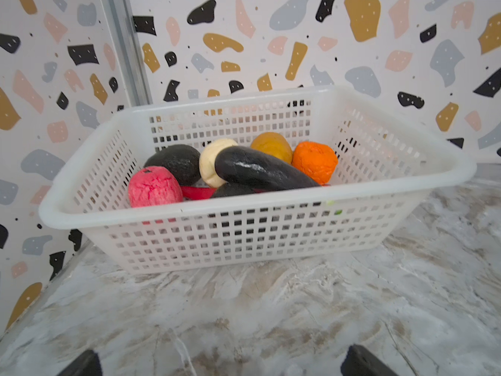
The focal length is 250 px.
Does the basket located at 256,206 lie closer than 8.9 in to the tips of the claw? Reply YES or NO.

YES

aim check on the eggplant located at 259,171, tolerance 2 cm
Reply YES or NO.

NO

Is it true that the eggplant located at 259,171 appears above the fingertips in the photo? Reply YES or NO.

YES.

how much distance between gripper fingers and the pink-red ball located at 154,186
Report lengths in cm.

About 23.8 cm straight-line.

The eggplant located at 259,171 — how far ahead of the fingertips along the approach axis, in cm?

Around 21.4 cm to go.

